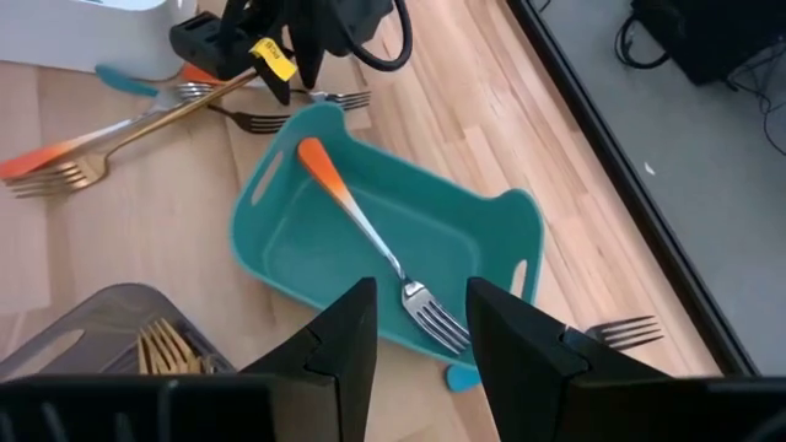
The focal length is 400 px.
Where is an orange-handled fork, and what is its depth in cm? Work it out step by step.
Position in the image: (424, 307)
Edges: (299, 144), (461, 352)
Size in the image = sqrt((461 - 299)**2 + (352 - 144)**2) = 264 px
Physical size ~ 20.3 cm
Depth = focal length * physical size / size in the image = 400 * 20.3 / 264 = 30.8 cm
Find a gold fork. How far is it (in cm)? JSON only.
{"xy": [71, 176], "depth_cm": 30.0}
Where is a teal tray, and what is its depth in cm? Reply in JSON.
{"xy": [459, 235], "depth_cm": 36.2}
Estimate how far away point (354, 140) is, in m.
0.323
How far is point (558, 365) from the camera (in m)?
0.063
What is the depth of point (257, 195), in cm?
28.0
